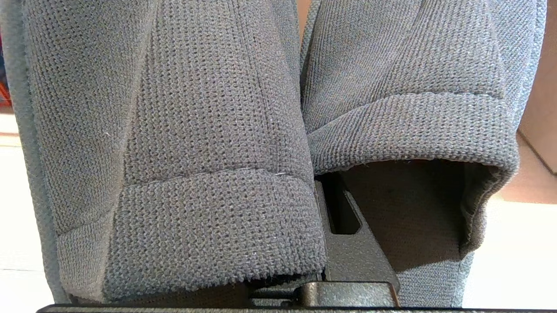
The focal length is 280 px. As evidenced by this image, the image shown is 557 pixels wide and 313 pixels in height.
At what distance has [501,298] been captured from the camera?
711 millimetres

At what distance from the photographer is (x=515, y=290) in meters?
0.728

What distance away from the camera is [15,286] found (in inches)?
16.41

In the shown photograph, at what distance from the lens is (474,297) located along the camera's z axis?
0.704 m

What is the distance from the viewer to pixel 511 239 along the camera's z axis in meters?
0.822
